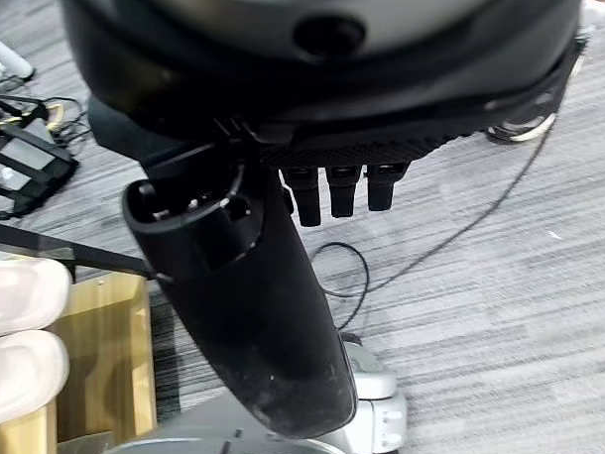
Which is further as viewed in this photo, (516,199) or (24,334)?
(516,199)

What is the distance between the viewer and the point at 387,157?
7.1 cm

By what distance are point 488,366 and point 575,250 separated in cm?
26.1

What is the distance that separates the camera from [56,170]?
0.78 m

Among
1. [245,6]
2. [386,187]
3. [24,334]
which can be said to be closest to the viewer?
[245,6]

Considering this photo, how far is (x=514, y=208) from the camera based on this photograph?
1.865ft

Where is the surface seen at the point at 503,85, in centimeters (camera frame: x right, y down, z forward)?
(3.5, -2.4, 5.2)

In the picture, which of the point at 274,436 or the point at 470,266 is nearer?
the point at 274,436

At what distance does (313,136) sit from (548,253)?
2.147 ft

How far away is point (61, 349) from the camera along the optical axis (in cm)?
34.0

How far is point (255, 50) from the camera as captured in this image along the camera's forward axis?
0.04 m

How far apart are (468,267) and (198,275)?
0.61 meters

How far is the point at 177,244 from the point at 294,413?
6.3 centimetres

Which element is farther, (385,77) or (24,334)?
(24,334)

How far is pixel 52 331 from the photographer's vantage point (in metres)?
0.35

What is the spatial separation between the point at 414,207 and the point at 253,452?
57.5 cm

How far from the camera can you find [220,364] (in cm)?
7.8

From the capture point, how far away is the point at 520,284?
0.53m

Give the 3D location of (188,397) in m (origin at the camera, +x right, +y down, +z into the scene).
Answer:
(-0.224, 0.336, 0.581)

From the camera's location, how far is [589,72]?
589 millimetres

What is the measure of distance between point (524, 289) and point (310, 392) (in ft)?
1.97

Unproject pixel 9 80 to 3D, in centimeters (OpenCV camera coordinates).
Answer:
(-93.5, -46.6, 97.0)

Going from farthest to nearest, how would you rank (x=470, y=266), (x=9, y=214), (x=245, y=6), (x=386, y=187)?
(x=9, y=214), (x=470, y=266), (x=386, y=187), (x=245, y=6)
